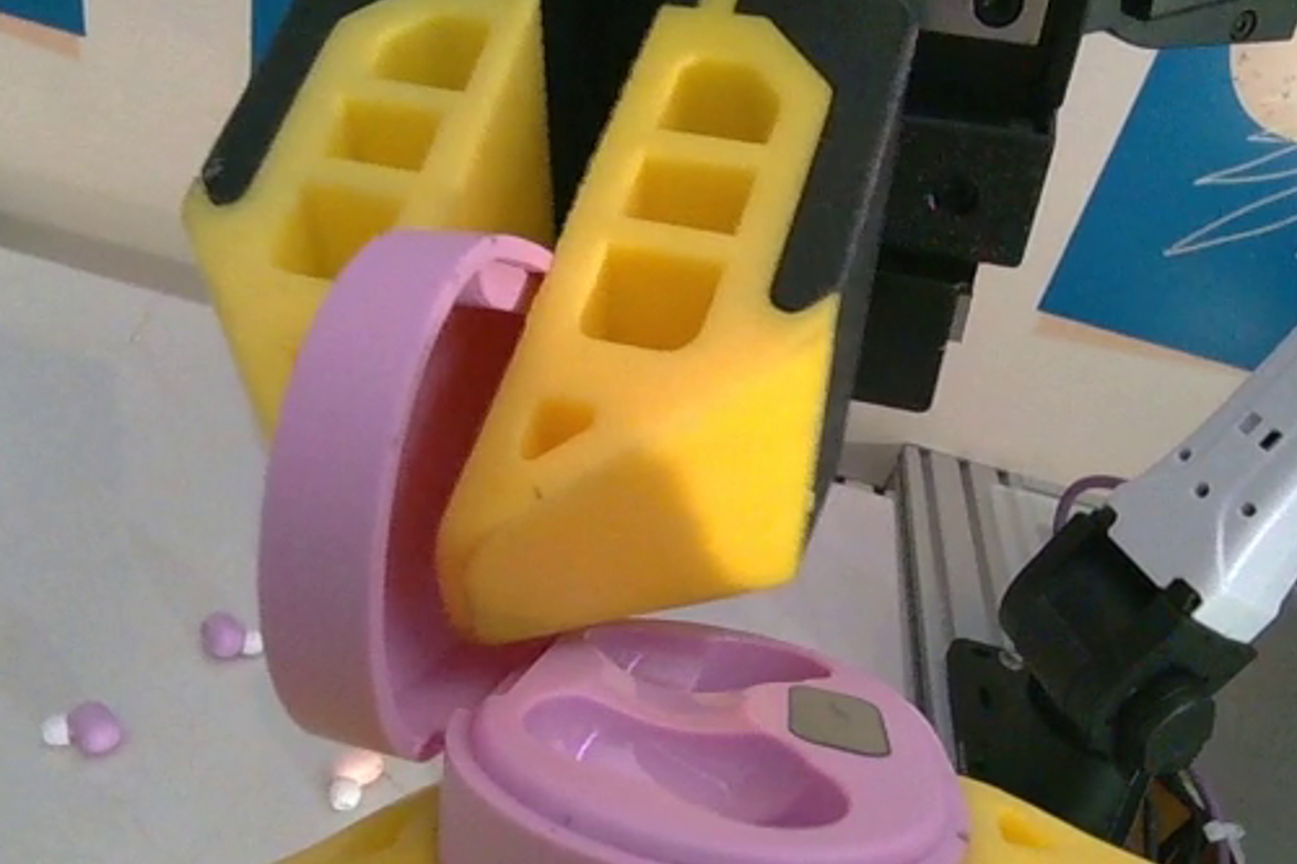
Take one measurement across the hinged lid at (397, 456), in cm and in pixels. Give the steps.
Real size: about 4.1 cm
Edge pixels: (393, 232), (403, 756)
Size in the image = sqrt((403 - 393)^2 + (756 - 232)^2) = 524 px
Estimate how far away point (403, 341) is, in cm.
7.2
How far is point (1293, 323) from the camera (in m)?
0.67
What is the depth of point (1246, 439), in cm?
37.6
